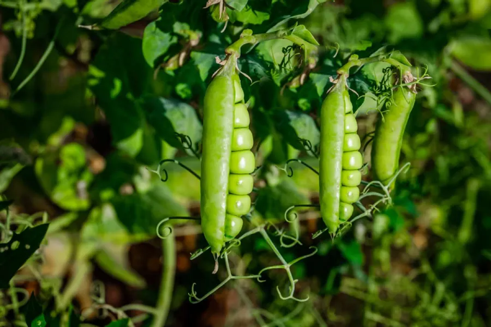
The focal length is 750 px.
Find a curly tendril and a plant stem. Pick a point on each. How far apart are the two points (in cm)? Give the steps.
Curly tendril: pixel (372, 207), depth ~ 33.7 cm
Plant stem: pixel (268, 37), depth ~ 31.5 cm
Difference across the image ~ 8.7 cm
Depth difference = 33.7 - 31.5 = 2.2 cm
Straight-line distance = sqrt(difference across the image**2 + depth difference**2) = sqrt(8.7**2 + 2.2**2) = 9.0 cm
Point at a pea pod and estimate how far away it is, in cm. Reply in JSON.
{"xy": [225, 158], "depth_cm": 30.2}
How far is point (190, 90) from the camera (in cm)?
38.6
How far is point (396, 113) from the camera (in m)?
0.33
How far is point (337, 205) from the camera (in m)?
0.32
